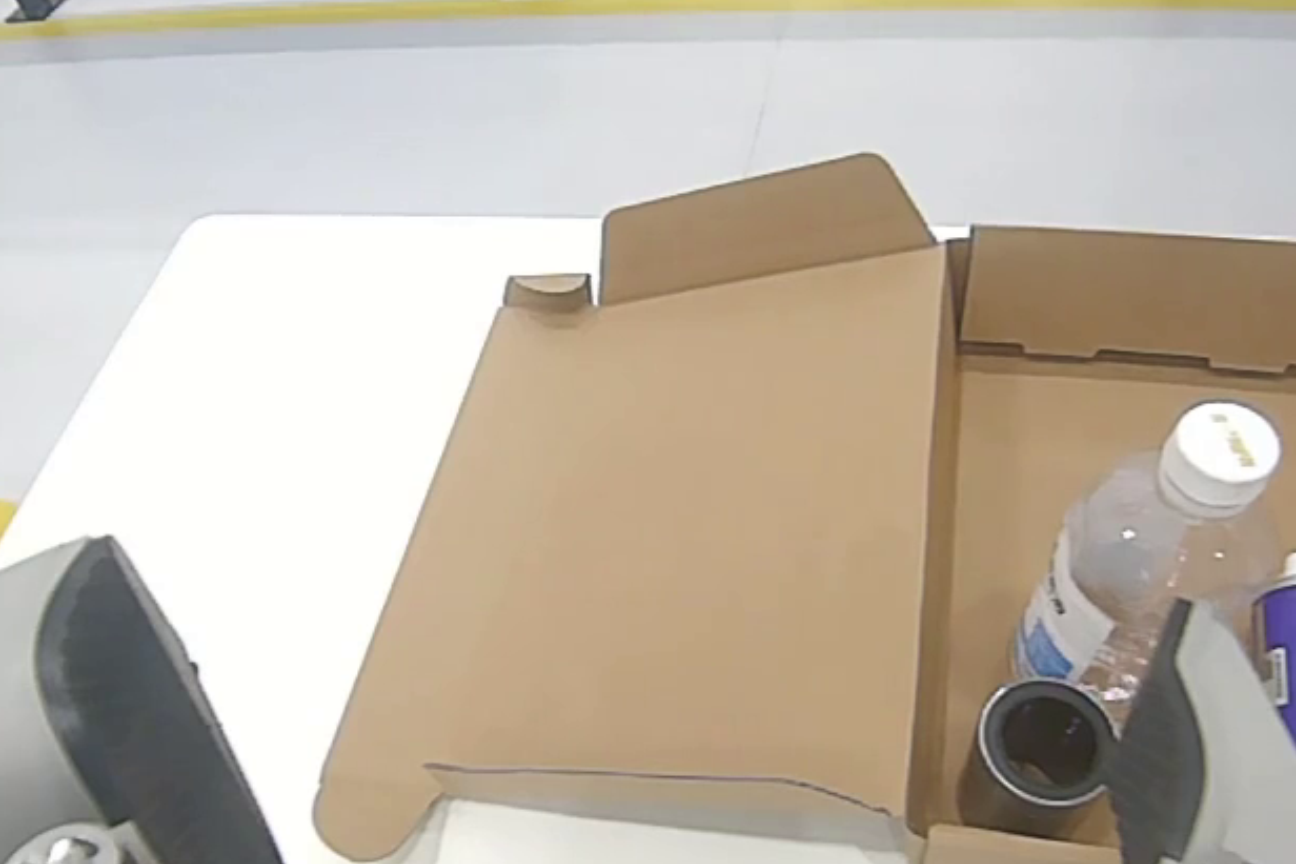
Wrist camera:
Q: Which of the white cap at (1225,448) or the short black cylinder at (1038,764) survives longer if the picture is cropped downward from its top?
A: The short black cylinder.
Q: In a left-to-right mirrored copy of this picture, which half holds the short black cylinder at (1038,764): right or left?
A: Left.
